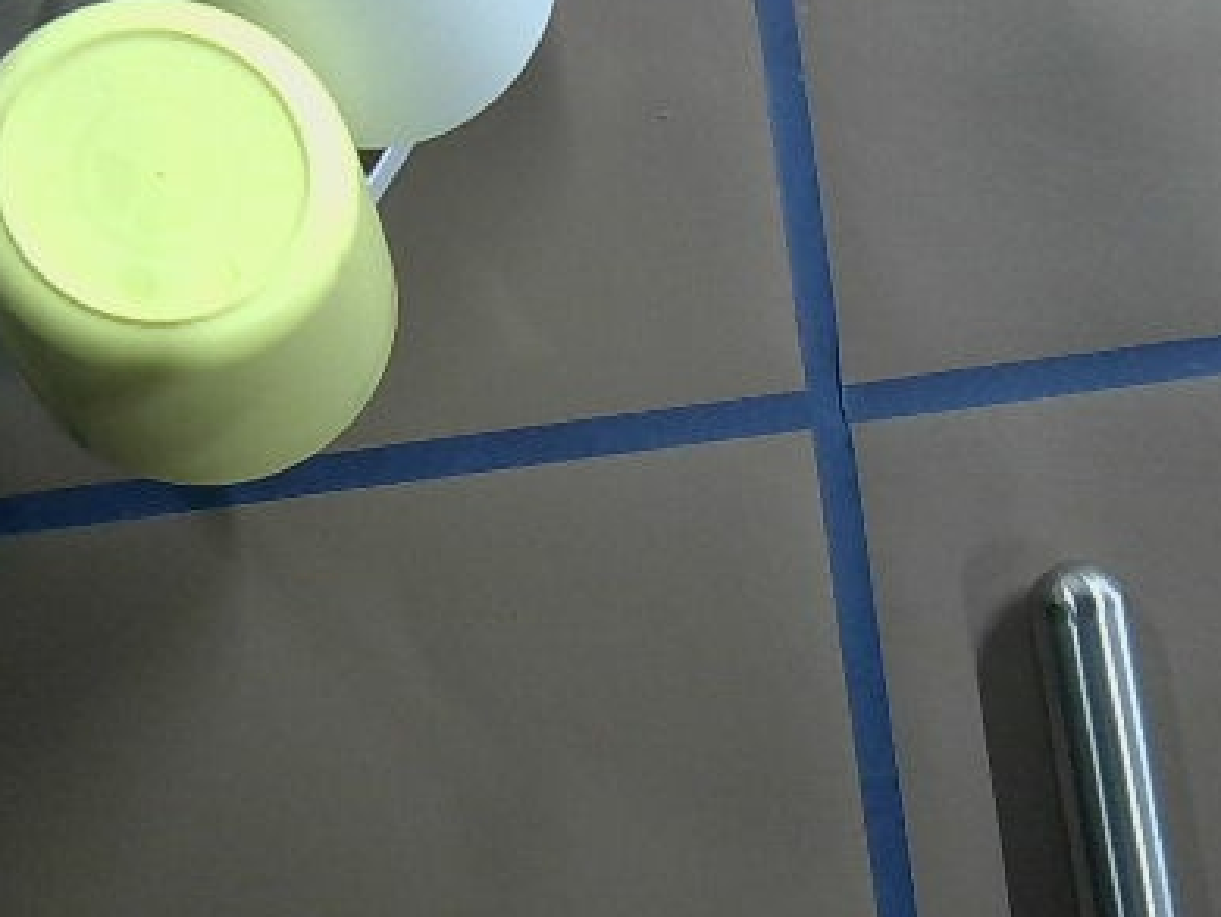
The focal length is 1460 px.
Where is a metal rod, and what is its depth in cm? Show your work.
Location: (1084, 611)
Edges: (1095, 903), (1172, 889)
Span in the image = √((1172 - 1095)² + (903 - 889)²) = 78 px
Actual span ≈ 1.8 cm
Distance from the camera = focal length × actual span / span in the image = 1460 × 1.8 / 78 = 33.7 cm
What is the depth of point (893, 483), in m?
0.36
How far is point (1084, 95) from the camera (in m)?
0.37
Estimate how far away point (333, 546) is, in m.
0.37
